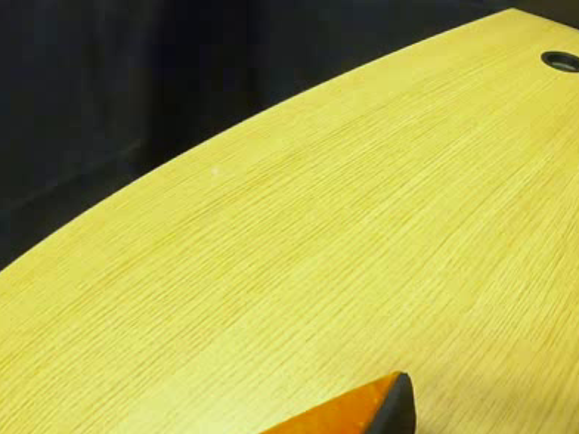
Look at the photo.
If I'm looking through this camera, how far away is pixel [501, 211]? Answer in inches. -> Looks like 9.7 inches.
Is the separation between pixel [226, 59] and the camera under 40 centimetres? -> no
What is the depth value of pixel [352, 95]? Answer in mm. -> 355 millimetres or so.
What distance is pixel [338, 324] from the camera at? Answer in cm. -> It's about 21.1 centimetres away.
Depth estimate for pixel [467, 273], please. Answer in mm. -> Looks like 219 millimetres.
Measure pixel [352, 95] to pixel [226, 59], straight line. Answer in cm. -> About 41.5 centimetres, straight-line.
